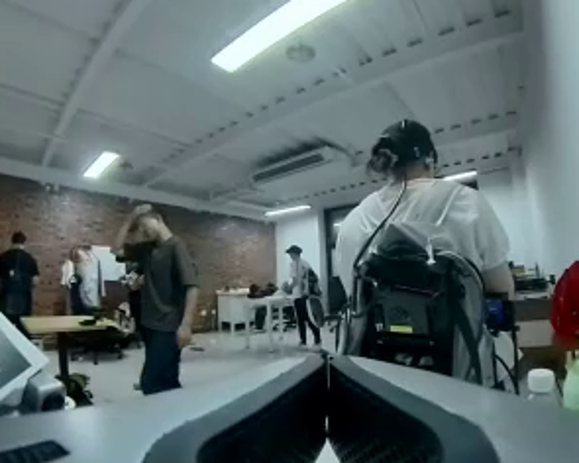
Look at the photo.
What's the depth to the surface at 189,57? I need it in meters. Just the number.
2.19
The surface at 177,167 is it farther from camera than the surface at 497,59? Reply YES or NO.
YES
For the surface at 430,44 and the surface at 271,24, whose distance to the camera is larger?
surface at 430,44
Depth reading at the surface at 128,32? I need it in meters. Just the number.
1.83
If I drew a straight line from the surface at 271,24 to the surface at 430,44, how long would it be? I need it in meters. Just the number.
1.36
